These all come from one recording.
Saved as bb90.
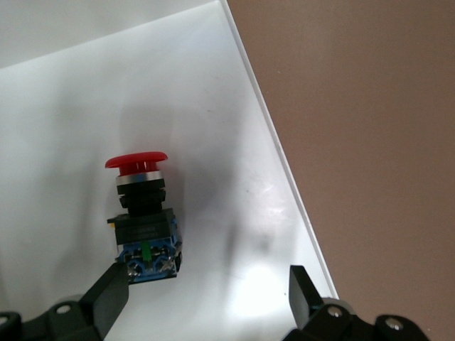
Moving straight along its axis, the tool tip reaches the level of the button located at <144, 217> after 1.0 cm.
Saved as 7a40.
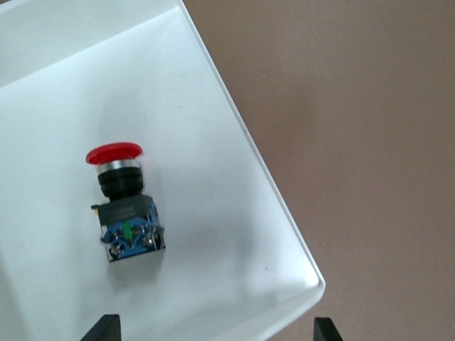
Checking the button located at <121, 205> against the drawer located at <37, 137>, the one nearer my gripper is the button.
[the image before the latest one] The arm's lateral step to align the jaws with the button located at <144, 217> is 4.1 cm left.
